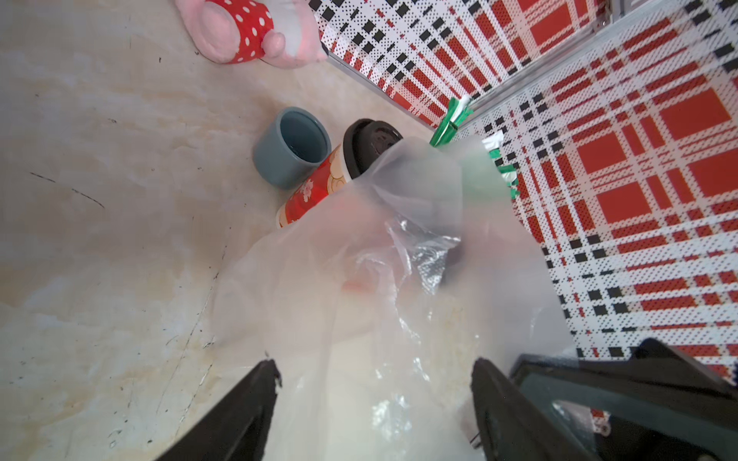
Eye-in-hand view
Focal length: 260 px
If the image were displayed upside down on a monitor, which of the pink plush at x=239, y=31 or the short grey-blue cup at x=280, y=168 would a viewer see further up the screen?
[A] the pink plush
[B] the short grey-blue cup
B

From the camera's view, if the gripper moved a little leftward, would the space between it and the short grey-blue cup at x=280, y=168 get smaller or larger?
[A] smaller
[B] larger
A

